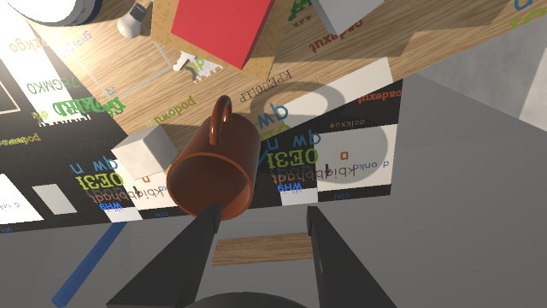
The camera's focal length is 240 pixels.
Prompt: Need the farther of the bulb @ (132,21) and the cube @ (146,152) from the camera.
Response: The cube

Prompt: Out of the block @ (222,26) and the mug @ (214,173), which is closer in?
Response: The block

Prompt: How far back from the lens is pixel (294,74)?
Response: Approx. 27.5 cm

